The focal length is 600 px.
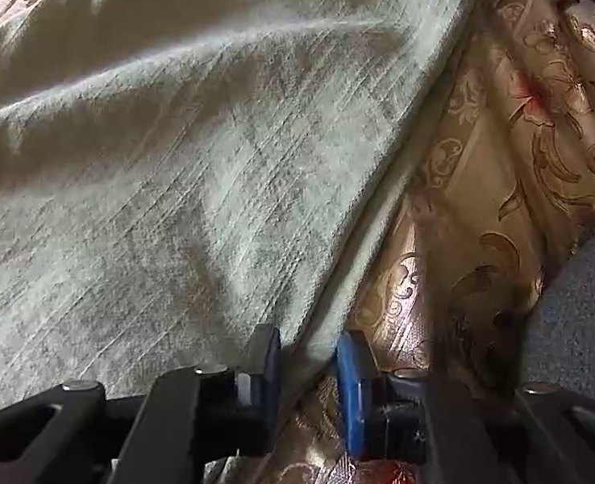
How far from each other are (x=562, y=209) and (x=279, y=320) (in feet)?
0.418

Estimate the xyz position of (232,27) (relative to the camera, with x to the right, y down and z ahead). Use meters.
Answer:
(-0.025, -0.081, 0.218)

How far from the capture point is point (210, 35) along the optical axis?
8.48 inches

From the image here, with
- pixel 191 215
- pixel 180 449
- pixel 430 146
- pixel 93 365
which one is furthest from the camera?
pixel 430 146

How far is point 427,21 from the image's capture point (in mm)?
219

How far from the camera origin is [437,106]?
20.8 centimetres

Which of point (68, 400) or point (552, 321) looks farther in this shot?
point (552, 321)

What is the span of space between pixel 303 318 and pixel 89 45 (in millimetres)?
136

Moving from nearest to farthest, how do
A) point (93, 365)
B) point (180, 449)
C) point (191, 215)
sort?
point (180, 449) < point (93, 365) < point (191, 215)

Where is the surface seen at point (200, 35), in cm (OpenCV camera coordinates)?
(-3.7, -7.8, 21.8)

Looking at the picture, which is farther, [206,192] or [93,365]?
[206,192]

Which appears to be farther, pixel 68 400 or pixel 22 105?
pixel 22 105

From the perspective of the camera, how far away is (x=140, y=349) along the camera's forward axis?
155 mm

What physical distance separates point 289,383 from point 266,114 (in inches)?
3.52

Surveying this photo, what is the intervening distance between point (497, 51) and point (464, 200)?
7.3cm

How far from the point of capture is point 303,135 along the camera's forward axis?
0.623ft

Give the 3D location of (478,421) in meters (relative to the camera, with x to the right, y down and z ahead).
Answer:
(0.027, 0.027, 0.086)

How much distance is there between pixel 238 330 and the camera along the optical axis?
160 mm

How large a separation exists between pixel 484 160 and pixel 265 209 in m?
0.088

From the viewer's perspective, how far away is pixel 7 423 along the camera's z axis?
0.267 ft

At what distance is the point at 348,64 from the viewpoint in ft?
0.667

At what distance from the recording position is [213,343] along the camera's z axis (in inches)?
6.21
